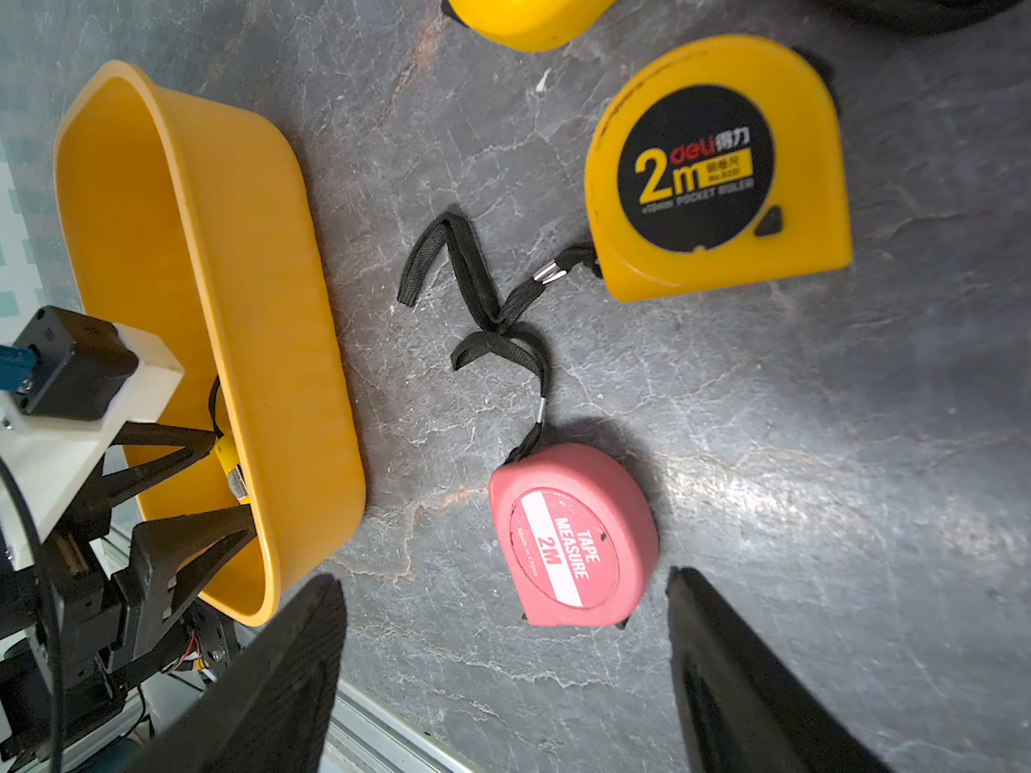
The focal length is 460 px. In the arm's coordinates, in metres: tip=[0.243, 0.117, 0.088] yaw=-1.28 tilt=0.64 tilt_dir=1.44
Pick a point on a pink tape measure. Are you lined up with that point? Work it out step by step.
Pink tape measure: pixel (572, 517)
Going straight down, the gripper lands at: (637, 457)
Error right in the picture ≈ -0.015 m
Error up in the picture ≈ -0.016 m
Picture right, in the arm's axes = (cos(yaw), sin(yaw)) = (cos(-1.28), sin(-1.28)) = (0.287, -0.958)
Picture up, in the arm's axes = (-sin(yaw), cos(yaw)) = (0.958, 0.287)
Move = error right × picture right + error up × picture up = -0.015 × (0.287, -0.958) + (-0.016) × (0.958, 0.287) = (-0.020, 0.010) m
Goal = tip + move = (0.243, 0.117) + (-0.020, 0.010) = (0.223, 0.127) m
Length of the move = √((-0.020)² + 0.010²) = 0.022 m
Lined up (within 0.02 m)? 0.022 ≥ 0.02, so no
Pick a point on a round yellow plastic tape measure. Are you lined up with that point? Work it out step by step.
Round yellow plastic tape measure: pixel (714, 179)
Going straight down, the gripper lands at: (637, 457)
Error right in the picture ≈ 0.022 m
Error up in the picture ≈ 0.083 m
Picture right, in the arm's axes = (cos(yaw), sin(yaw)) = (cos(-1.28), sin(-1.28)) = (0.287, -0.958)
Picture up, in the arm's axes = (-sin(yaw), cos(yaw)) = (0.958, 0.287)
Move = error right × picture right + error up × picture up = 0.022 × (0.287, -0.958) + 0.083 × (0.958, 0.287) = (0.086, 0.003) m
Goal = tip + move = (0.243, 0.117) + (0.086, 0.003) = (0.329, 0.120) m
Length of the move = √(0.086² + 0.003²) = 0.086 m
Lined up (within 0.02 m)? 0.086 ≥ 0.02, so no
